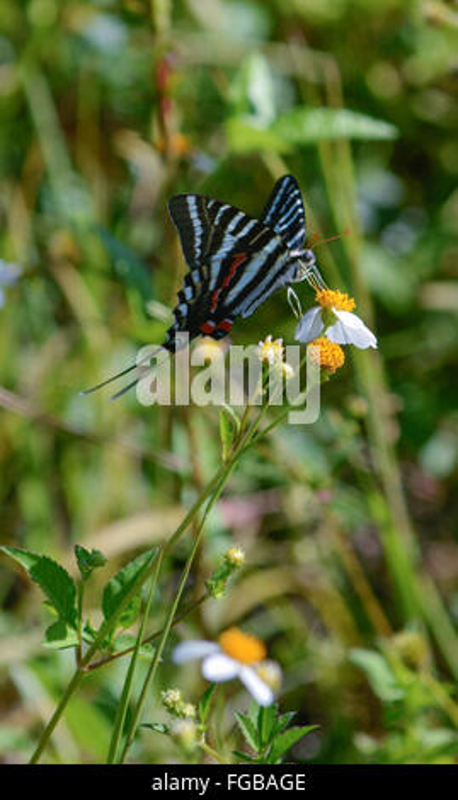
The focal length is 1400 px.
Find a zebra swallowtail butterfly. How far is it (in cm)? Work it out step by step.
Position in the image: (234, 261)
Endpoints: (89, 392), (300, 191)
Apparent size = √((300 - 89)² + (392 - 191)²) = 291 px
True size ≈ 7.2 cm
Depth = focal length × true size / apparent size = 1400 × 7.2 / 291 = 34.6 cm
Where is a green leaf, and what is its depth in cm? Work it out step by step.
Position in the image: (329, 126)
Endpoints: (271, 126), (395, 130)
Apparent size = √((395 - 271)² + (130 - 126)²) = 124 px
True size ≈ 3.6 cm
Depth = focal length × true size / apparent size = 1400 × 3.6 / 124 = 40.6 cm
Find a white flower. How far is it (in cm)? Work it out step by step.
Position in the image: (230, 661)
Endpoints: (183, 642), (273, 693)
Apparent size = √((273 - 183)² + (693 - 642)²) = 103 px
True size ≈ 2.5 cm
Depth = focal length × true size / apparent size = 1400 × 2.5 / 103 = 34.0 cm
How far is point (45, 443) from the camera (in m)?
0.498
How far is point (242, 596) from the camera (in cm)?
45.9
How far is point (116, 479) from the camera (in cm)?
48.5
